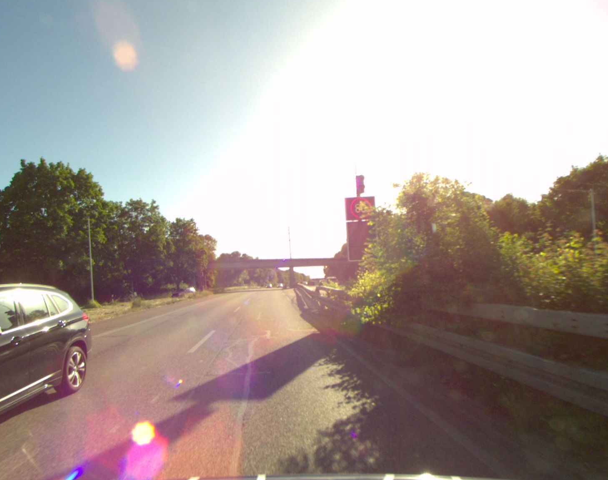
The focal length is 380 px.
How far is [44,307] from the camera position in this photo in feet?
15.6

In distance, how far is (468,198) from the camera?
7030 mm

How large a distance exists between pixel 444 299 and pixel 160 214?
54193 mm

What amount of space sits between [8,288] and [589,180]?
251 ft

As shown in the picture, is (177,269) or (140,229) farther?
(177,269)

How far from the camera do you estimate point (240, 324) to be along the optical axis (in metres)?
14.7

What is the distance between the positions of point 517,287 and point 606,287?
1.39 metres

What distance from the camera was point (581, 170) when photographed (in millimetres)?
60692

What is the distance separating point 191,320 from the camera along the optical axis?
53.8 feet

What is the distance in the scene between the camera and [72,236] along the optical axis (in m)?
43.2

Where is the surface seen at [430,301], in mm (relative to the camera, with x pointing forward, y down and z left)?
(5952, 966, -1882)

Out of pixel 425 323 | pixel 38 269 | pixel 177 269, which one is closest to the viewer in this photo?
pixel 425 323

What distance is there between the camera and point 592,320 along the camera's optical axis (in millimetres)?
3559

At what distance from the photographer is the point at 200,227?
6261 centimetres

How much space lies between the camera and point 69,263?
136ft

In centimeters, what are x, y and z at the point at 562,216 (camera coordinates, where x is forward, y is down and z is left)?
(6061, -296, -3689)

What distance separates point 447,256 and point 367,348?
3.57m

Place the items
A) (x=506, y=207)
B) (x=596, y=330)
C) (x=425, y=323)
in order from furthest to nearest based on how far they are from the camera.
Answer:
(x=506, y=207)
(x=425, y=323)
(x=596, y=330)

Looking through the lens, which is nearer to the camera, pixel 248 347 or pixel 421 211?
pixel 421 211

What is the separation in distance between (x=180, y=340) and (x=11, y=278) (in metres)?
46.6

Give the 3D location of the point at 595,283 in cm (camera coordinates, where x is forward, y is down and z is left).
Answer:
(394, 45, -274)

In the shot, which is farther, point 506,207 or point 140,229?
point 506,207

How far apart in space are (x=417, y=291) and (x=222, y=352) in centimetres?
486
